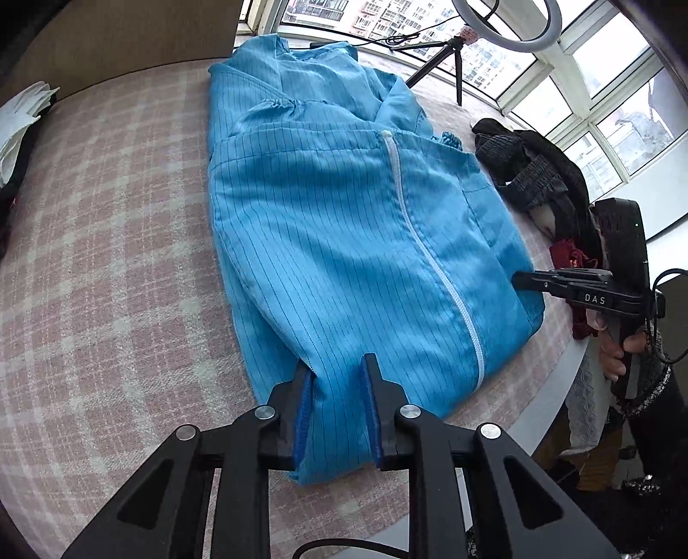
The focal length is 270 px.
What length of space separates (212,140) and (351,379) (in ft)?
0.652

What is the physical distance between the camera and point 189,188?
0.161m

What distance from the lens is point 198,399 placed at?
123 millimetres

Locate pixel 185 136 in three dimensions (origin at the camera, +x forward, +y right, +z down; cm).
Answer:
(17.4, -13.7, -13.6)

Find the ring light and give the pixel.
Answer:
(505, 26)

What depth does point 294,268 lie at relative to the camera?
12.9cm

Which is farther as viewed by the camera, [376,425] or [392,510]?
[392,510]

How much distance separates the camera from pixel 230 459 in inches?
2.08

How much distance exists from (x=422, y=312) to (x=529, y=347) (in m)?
0.209

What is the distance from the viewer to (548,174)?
1.044ft

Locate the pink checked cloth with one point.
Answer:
(108, 258)

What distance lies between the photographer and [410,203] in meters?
0.180

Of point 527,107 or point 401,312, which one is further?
point 527,107

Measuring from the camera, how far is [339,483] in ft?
0.439

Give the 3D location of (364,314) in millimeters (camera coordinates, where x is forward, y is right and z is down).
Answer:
(139, 13, 13)

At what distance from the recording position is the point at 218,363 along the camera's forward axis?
135mm

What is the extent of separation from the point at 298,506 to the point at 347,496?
1.29 inches

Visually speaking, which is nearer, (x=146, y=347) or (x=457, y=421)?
(x=146, y=347)

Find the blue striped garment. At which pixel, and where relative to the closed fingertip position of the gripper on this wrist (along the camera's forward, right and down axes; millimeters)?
(353, 241), offset (22, 8, -63)

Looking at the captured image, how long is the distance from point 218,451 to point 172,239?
0.458 feet
